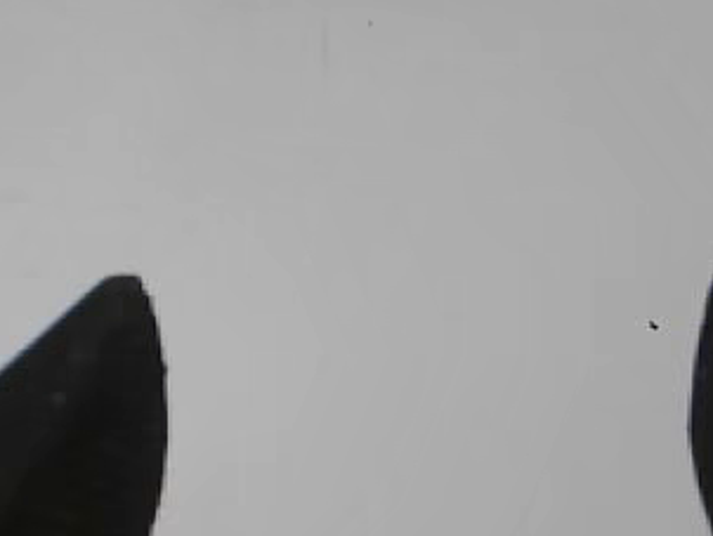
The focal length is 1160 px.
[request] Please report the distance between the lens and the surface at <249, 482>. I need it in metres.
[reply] 0.353
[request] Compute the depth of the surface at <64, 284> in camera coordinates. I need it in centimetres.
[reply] 38.6
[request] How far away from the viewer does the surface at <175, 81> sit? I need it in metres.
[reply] 0.431
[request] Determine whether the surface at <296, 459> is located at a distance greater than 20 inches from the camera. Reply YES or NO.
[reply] NO.
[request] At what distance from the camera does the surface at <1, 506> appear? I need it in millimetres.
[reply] 84
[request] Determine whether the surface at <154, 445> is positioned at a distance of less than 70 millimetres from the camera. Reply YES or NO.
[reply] NO.
